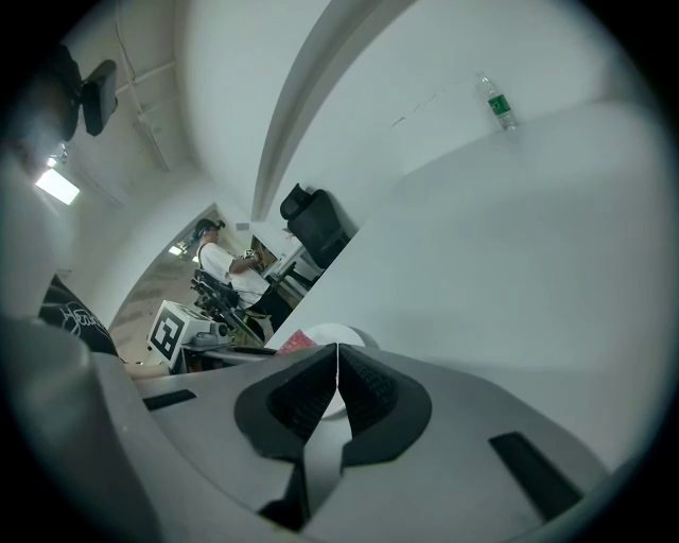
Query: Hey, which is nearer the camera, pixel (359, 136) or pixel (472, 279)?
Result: pixel (472, 279)
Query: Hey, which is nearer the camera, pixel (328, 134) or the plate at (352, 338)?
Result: the plate at (352, 338)
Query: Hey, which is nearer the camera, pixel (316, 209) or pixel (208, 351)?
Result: pixel (208, 351)
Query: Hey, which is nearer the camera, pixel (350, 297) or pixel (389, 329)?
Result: pixel (389, 329)
